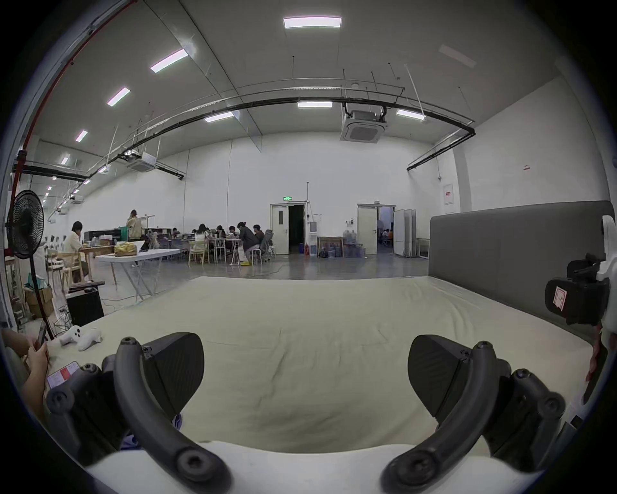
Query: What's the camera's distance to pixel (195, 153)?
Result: That's 7.070 m.
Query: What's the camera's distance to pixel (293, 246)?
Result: That's 7.856 m.
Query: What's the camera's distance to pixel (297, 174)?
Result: That's 7.208 m.
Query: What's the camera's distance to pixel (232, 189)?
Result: That's 7.257 m.
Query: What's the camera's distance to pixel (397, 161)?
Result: That's 7.078 m.
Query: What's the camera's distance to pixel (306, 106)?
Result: That's 5.058 m.
